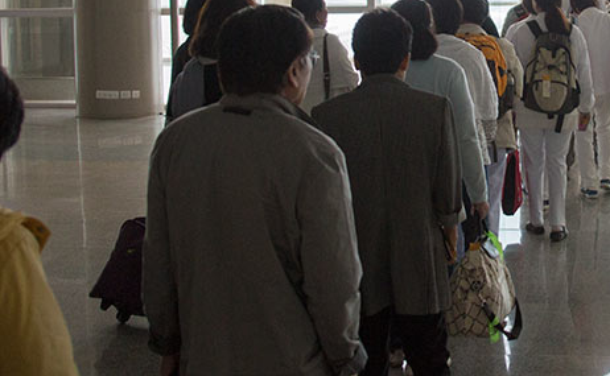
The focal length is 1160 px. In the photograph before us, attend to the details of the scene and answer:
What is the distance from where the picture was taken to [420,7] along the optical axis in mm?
4584

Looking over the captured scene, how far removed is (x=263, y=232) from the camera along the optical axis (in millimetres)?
2548

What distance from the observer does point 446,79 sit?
470 cm

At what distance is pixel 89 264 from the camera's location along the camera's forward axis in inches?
275

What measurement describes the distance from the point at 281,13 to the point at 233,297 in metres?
0.66

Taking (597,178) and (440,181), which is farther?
(597,178)

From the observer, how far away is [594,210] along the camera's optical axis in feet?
28.5

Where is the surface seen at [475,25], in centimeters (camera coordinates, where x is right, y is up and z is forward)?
(95, 90, 639)

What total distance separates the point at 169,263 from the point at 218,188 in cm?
28

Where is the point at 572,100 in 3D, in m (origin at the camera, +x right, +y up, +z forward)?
(1.69, 0.55, 7.24)

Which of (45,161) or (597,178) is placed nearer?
(597,178)

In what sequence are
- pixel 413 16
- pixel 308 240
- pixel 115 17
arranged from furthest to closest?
pixel 115 17, pixel 413 16, pixel 308 240

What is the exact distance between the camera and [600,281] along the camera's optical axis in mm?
6432

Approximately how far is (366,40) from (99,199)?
608 centimetres

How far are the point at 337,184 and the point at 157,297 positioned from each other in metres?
0.54

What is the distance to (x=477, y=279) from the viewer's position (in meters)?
4.37

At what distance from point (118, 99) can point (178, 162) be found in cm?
1449

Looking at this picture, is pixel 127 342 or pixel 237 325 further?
pixel 127 342

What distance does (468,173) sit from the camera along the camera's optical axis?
4.33m

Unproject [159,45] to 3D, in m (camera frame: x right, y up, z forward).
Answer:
(-2.20, 2.15, 17.45)

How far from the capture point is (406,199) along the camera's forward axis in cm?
352

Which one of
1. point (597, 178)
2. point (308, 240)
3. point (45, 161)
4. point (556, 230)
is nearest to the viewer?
point (308, 240)

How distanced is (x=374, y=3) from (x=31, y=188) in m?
7.24
